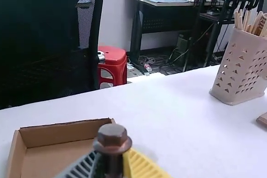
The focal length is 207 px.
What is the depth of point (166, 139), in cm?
37.9
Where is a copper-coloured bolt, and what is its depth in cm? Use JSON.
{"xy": [114, 177], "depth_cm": 11.3}
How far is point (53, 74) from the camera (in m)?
0.797
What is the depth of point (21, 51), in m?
0.697
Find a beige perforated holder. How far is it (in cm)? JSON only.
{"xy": [239, 69], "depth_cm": 43.3}
